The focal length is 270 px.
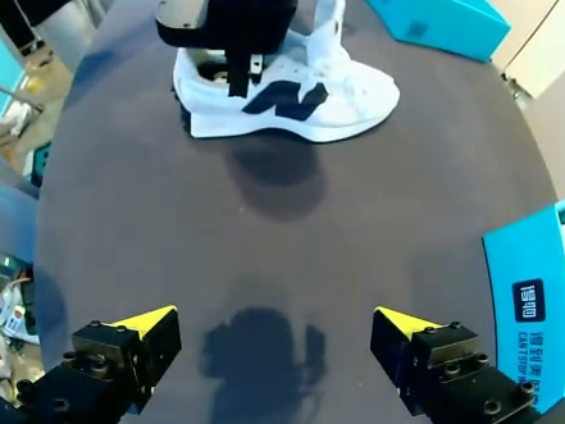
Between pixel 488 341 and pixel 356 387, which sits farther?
pixel 488 341

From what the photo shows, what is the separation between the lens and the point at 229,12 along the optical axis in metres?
0.161

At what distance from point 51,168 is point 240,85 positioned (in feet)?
1.083

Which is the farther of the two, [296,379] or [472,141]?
[472,141]

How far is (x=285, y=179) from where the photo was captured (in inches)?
12.55

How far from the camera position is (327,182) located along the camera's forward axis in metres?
0.322

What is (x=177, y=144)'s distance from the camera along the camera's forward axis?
0.324 m

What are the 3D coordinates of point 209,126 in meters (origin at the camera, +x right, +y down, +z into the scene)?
(-0.091, -0.107, 0.316)

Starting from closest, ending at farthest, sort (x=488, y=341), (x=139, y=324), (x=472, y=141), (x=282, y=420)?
(x=139, y=324)
(x=282, y=420)
(x=488, y=341)
(x=472, y=141)

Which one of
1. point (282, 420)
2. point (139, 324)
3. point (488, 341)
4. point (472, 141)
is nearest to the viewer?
point (139, 324)

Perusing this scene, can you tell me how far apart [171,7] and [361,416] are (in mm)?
450

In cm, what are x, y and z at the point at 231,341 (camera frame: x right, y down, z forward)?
(-5.4, 13.7, 25.9)

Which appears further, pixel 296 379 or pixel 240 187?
pixel 240 187

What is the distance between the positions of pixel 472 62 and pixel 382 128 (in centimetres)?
41.1

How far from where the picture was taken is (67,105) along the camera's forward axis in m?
0.336

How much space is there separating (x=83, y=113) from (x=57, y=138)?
0.208 feet

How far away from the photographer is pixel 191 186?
0.308 meters

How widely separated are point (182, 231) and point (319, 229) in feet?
0.511

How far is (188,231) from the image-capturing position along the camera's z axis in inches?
11.48

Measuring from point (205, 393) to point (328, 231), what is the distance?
23.2cm

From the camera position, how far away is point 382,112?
317mm

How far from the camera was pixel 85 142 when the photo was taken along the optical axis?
0.317 meters

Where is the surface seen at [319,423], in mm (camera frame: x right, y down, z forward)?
(44, 239, 235)
